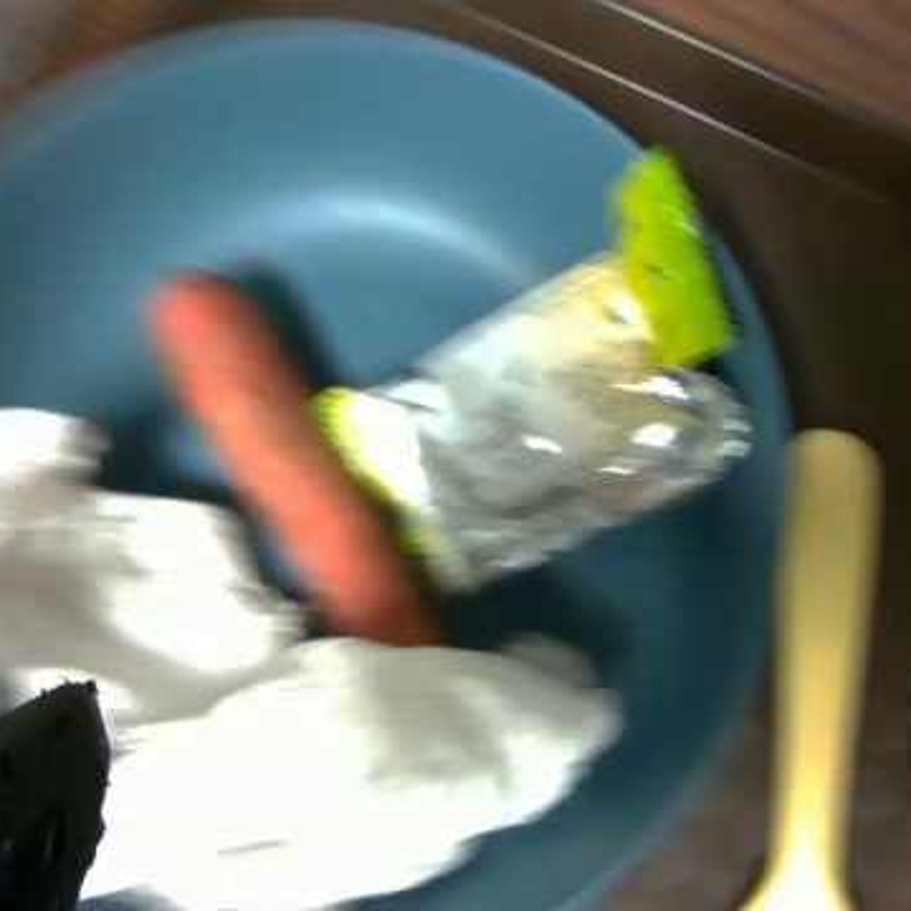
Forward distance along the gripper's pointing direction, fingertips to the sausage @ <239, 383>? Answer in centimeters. 10.9 cm.
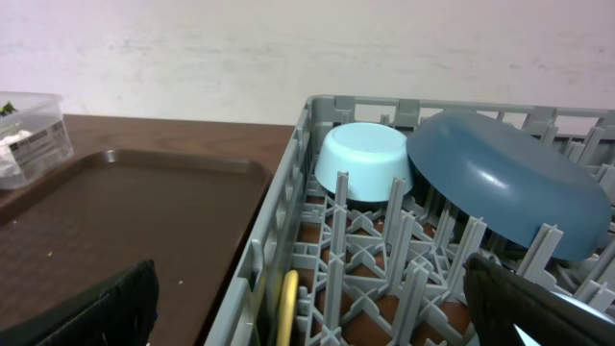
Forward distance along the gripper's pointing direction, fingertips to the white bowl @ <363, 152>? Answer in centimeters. 23.5 cm.
